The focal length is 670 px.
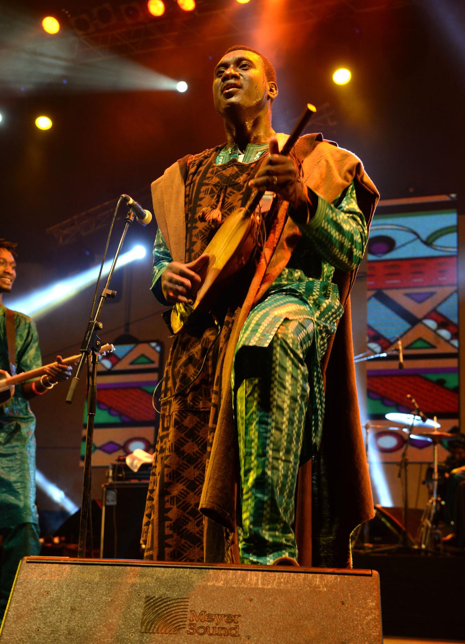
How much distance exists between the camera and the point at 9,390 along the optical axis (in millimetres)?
4691

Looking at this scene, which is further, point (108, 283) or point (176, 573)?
point (108, 283)

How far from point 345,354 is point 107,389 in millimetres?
9098

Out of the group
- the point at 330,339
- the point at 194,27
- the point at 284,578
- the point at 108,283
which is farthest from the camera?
the point at 194,27

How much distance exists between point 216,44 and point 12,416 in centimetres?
494

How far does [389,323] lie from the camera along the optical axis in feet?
30.5

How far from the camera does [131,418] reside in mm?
10602

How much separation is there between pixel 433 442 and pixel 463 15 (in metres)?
4.70

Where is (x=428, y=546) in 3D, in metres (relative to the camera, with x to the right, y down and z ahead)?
(2.13, 2.43, 7.23)

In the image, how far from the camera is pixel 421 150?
340 inches

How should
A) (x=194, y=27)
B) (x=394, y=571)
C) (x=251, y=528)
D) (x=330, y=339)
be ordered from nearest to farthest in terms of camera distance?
1. (x=251, y=528)
2. (x=330, y=339)
3. (x=394, y=571)
4. (x=194, y=27)

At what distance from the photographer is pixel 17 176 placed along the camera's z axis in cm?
938

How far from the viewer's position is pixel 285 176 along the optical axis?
1.84m

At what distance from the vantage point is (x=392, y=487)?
29.8ft

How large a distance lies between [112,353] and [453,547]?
6029 mm

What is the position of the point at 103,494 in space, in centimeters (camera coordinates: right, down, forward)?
(-117, 157, 607)

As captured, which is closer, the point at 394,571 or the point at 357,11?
the point at 394,571

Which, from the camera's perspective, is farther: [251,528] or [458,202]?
[458,202]

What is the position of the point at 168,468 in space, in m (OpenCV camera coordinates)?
(-0.21, 0.49, 2.20)

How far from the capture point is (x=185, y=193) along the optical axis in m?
2.56

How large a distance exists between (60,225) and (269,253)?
913cm

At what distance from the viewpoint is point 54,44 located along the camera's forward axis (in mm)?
7812

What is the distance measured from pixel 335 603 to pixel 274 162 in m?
1.14
